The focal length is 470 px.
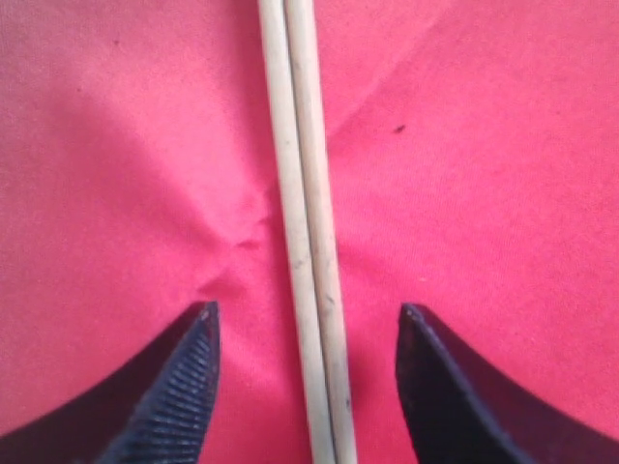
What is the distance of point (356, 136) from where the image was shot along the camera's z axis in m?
0.12

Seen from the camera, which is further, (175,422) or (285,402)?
(285,402)

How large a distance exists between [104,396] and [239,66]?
0.08m

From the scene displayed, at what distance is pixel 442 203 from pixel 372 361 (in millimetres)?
48

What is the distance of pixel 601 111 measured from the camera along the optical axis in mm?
122

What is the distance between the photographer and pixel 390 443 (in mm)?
139

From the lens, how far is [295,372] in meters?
0.14

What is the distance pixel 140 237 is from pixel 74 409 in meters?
0.07

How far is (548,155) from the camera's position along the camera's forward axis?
0.409 ft

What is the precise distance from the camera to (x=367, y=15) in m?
0.12

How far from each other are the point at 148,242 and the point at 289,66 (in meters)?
0.06

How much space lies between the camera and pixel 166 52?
12.2 centimetres

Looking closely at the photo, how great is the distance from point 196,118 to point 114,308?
0.06m

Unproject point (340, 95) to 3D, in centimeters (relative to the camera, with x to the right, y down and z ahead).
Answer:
(0.9, -3.0, 12.2)

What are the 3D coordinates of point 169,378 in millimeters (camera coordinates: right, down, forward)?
(-23, 29, 82)

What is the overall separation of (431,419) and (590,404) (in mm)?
71

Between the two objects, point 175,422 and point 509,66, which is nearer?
point 175,422

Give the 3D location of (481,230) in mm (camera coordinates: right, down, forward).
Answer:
(47, 5, 128)

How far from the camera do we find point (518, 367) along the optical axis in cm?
13.4

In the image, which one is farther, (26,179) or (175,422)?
(26,179)

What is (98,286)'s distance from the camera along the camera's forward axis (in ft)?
0.44
